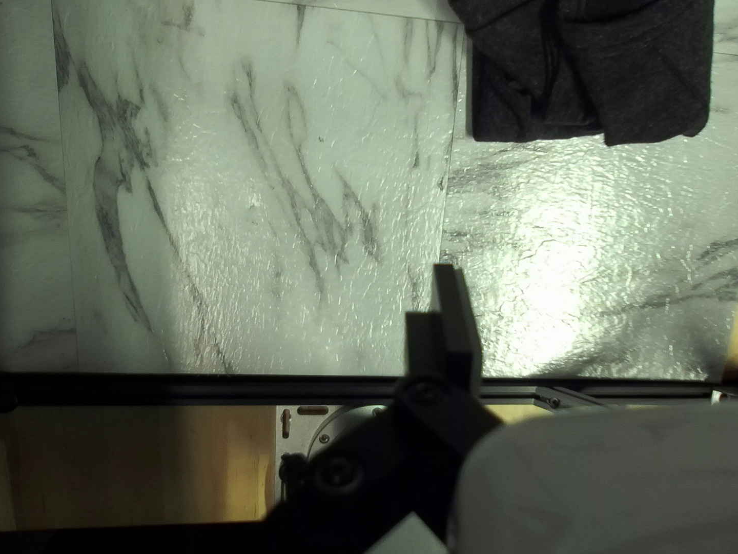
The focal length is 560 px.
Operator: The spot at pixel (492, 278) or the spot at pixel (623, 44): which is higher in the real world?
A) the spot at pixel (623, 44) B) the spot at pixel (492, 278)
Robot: A
